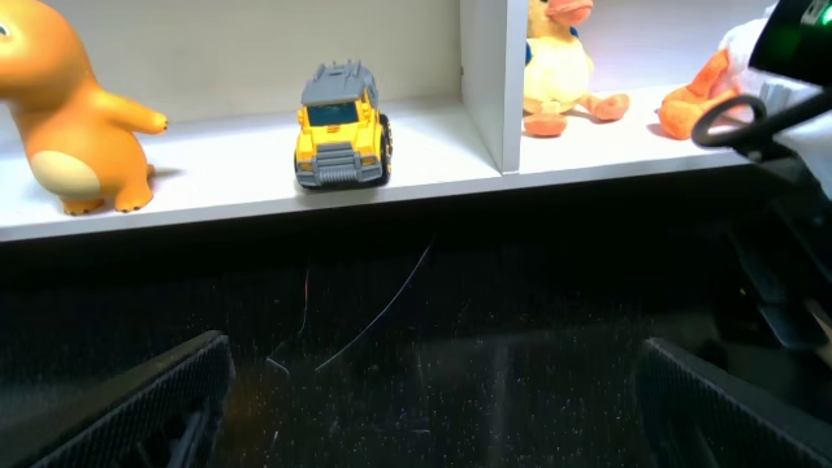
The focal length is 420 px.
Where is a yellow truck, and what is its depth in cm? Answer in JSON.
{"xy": [345, 141], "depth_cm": 24.6}
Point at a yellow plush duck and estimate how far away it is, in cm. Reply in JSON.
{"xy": [559, 66], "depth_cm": 33.2}
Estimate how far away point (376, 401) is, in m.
0.265
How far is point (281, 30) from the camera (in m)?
0.405
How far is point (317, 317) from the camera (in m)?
0.330
